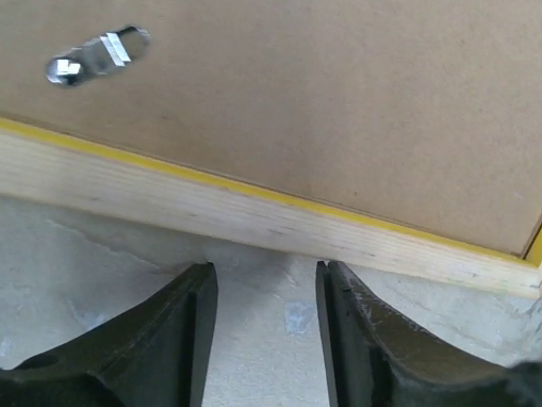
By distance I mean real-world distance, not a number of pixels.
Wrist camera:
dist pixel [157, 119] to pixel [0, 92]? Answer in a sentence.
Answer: A straight line from pixel [157, 119] to pixel [0, 92] would be 3.4 centimeters long.
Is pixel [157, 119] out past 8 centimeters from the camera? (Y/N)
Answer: Y
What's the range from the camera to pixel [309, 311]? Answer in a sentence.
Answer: The camera depth at pixel [309, 311] is 17.5 centimeters.
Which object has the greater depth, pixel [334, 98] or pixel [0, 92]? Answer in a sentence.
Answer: Between pixel [334, 98] and pixel [0, 92], the object deeper in the scene is pixel [334, 98].
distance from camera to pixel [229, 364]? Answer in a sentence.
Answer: From the look of it, pixel [229, 364] is 17.0 centimeters from the camera.
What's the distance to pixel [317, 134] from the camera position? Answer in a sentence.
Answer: From where the picture was taken, pixel [317, 134] is about 13.6 centimeters away.
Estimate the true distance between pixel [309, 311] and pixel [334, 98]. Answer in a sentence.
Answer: distance from pixel [309, 311] to pixel [334, 98] is roughly 8.3 centimeters
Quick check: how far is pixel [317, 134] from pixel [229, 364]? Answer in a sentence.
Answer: The distance separating pixel [317, 134] and pixel [229, 364] is roughly 9.2 centimeters.
